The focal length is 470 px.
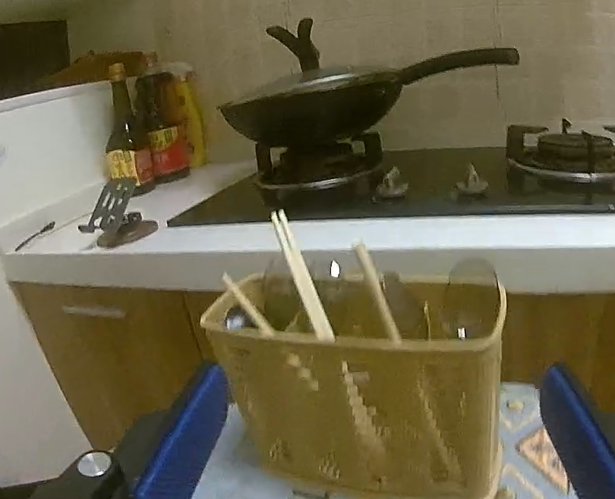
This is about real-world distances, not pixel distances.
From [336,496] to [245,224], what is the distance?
367 millimetres

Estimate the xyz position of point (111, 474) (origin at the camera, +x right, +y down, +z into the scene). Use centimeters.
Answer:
(-3.7, 4.0, 7.3)

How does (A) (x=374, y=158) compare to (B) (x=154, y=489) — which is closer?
(B) (x=154, y=489)

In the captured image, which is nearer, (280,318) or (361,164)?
(280,318)

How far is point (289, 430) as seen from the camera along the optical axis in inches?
11.99

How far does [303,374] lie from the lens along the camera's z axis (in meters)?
0.270

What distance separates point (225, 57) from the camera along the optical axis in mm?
1043

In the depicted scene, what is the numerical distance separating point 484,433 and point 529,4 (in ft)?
2.883

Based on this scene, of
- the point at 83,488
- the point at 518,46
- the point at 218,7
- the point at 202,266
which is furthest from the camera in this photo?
the point at 218,7

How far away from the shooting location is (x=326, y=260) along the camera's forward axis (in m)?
0.468

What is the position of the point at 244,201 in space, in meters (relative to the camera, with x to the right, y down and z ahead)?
(-0.093, -0.070, 0.685)

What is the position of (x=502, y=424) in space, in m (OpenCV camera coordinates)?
(0.152, 0.142, 0.334)

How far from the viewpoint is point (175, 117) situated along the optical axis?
101.7 cm

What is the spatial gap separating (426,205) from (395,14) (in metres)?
0.569

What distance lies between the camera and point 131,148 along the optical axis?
879 mm

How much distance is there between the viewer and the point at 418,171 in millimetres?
695

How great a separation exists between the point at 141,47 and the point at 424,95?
730 mm

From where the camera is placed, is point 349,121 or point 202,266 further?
point 349,121

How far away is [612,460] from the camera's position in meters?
0.066

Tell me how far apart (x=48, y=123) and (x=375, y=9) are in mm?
703

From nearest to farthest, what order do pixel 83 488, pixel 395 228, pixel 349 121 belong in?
pixel 83 488 < pixel 395 228 < pixel 349 121

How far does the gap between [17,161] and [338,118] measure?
1.915 ft

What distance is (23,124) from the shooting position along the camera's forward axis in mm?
730
